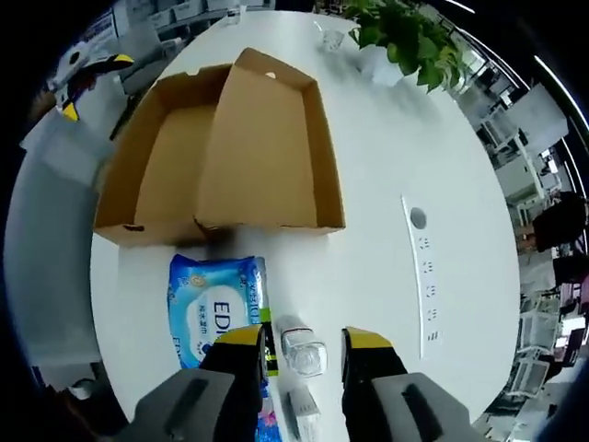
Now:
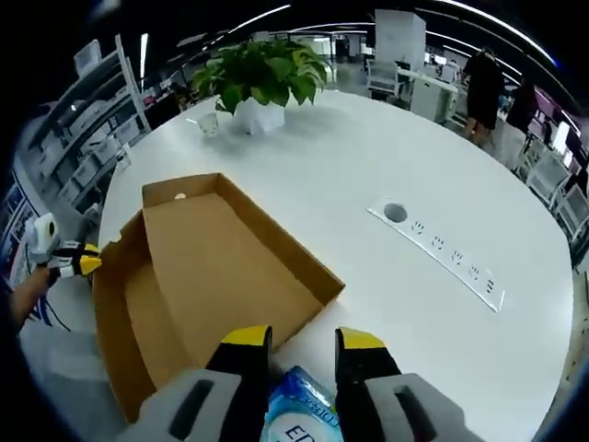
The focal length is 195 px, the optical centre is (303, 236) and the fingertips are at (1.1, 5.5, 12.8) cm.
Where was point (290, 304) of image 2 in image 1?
[295, 209]
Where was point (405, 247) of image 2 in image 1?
[404, 247]
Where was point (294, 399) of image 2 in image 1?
[243, 280]
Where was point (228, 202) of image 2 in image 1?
[306, 107]
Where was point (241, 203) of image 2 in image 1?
[316, 116]
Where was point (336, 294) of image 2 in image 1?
[333, 227]
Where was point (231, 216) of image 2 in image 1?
[300, 120]
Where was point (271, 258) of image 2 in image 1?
[308, 172]
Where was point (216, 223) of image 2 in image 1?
[286, 114]
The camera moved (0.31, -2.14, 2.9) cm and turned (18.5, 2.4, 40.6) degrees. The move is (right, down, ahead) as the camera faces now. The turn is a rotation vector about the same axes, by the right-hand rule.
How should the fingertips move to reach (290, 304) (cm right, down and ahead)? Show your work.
Same point in image 1: (295, 209)
Lens distortion: too large to triangulate
Depth ~ 20.4 cm
Right of the camera ~ -1.4 cm
Down from the camera ~ 7.4 cm
Offset = (right, down, depth) - fingertips = (-1.4, 7.4, 20.4) - (1.1, 5.5, 12.8) = (-2.5, 1.9, 7.6) cm
Would closing now pinch that exact spot? no
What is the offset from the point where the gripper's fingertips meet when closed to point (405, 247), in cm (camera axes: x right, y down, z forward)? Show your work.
Same point in image 1: (404, 247)
Lens distortion: small
Corrected for the turn = (404, 247) rotated by (-18.5, -2.4, -40.6) degrees = (400, 239)
Disparity in y = 239 - 247 = -8 px, too small to triangulate
Depth ~ 26.1 cm
Right of the camera ~ 15.2 cm
Down from the camera ~ 1.6 cm
Offset = (right, down, depth) - fingertips = (15.2, 1.6, 26.1) - (1.1, 5.5, 12.8) = (14.1, -3.9, 13.3) cm
Would closing now pinch that exact spot? no
